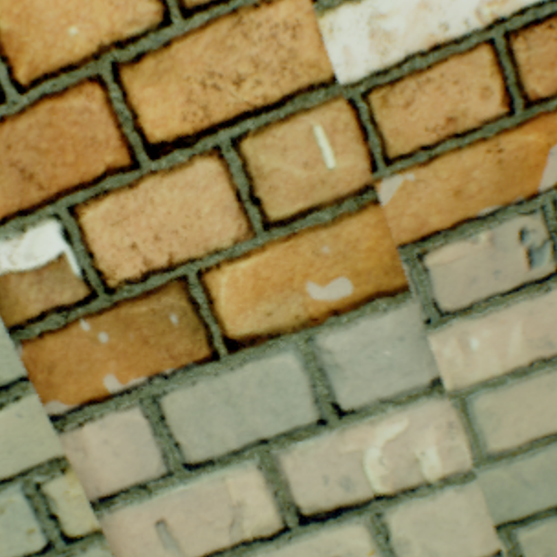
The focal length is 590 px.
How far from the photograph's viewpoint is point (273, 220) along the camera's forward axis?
0.52m

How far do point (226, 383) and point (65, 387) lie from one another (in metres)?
0.15

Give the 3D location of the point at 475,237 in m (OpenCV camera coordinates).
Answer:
(0.21, -0.04, 0.70)

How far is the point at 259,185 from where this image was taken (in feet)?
1.67

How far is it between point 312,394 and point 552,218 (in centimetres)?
35

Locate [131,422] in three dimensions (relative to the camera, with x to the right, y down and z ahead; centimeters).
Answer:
(-14, 14, 54)

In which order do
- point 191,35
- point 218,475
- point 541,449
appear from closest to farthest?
point 191,35 < point 218,475 < point 541,449

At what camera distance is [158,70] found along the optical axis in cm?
49

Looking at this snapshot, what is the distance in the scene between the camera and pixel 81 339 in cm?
52

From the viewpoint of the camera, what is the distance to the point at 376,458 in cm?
56

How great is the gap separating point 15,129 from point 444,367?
1.75 ft

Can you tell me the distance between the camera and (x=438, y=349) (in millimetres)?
716

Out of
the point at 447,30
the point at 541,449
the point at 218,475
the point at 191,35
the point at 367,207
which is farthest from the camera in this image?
the point at 541,449

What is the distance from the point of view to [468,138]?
26.6 inches

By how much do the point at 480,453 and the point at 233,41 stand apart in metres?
0.56

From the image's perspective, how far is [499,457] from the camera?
0.75 m

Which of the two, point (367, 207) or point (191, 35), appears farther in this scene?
point (367, 207)

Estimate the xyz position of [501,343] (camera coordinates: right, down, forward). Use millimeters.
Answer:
(252, 77, 720)

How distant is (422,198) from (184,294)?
0.31 metres

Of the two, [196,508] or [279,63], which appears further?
[196,508]

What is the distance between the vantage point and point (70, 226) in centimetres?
50

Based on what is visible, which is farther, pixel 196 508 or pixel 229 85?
pixel 196 508

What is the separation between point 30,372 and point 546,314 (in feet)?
1.87
